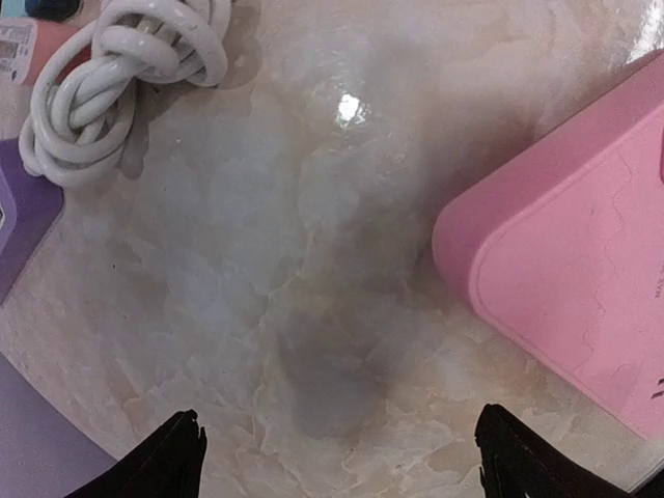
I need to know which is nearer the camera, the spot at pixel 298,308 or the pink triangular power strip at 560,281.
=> pink triangular power strip at 560,281
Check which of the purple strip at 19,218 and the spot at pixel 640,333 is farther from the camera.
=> purple strip at 19,218
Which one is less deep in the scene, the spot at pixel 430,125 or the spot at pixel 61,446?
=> spot at pixel 430,125
